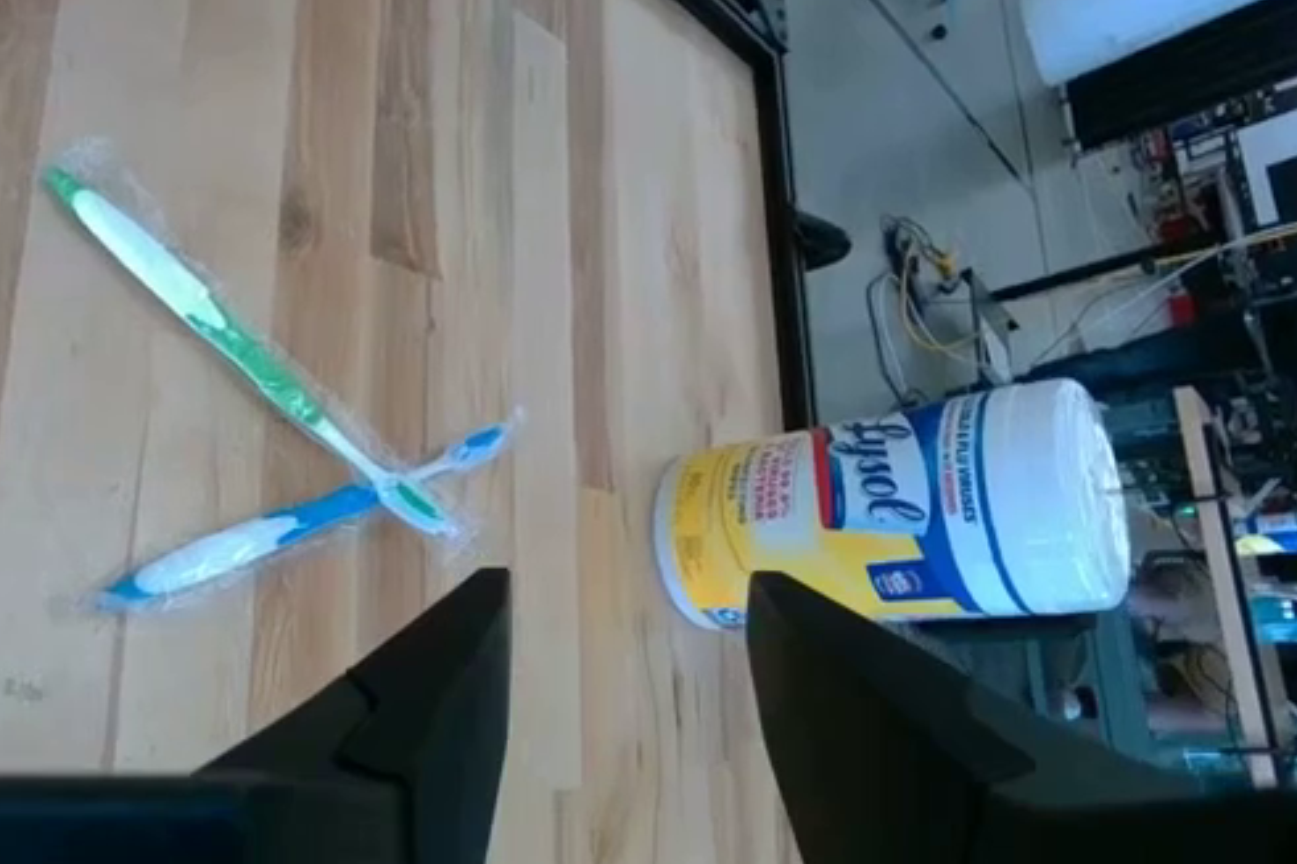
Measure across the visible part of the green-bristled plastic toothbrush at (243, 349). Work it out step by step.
Actual size ≈ 19.8 cm
Edges: (49, 167), (443, 535)
Size in pixels = √((443 - 49)² + (535 - 167)²) = 539 px
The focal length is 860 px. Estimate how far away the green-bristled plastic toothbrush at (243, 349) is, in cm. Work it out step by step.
Distance from the camera = focal length × actual size / size in pixels = 860 × 19.8 / 539 = 31.6 cm
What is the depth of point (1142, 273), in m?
3.130
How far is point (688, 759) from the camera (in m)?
0.474
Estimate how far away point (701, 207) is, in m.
0.593
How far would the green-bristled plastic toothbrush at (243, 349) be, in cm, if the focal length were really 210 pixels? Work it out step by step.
Distance from the camera = focal length × actual size / size in pixels = 210 × 19.8 / 539 = 7.7 cm
